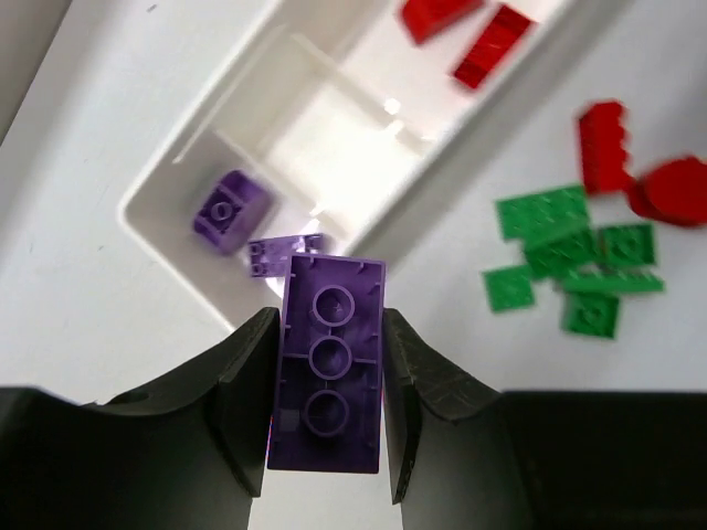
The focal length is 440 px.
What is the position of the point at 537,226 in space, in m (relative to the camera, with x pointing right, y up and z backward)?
(0.144, 0.032, -0.324)

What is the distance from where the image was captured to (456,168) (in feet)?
1.12

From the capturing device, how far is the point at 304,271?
13.7cm

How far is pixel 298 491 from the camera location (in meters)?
0.37

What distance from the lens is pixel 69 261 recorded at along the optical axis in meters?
0.41

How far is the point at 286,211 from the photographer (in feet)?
1.20

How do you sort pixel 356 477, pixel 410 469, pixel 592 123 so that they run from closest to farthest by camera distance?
1. pixel 410 469
2. pixel 592 123
3. pixel 356 477

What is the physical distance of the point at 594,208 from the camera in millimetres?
325

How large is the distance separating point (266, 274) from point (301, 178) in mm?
85

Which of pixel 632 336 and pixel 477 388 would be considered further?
pixel 632 336

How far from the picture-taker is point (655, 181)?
0.952ft

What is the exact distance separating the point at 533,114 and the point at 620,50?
76 mm

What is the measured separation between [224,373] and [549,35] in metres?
0.36

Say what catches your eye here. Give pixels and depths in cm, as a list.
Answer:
- purple brick [328, 410]: 12.7 cm
- tray [331, 130]: 35.6 cm

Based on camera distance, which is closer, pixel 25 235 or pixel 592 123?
pixel 592 123

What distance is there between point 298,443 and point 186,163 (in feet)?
0.82

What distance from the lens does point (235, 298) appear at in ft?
1.03

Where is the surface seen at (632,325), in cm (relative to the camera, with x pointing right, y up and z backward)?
(21.5, -4.2, -32.1)
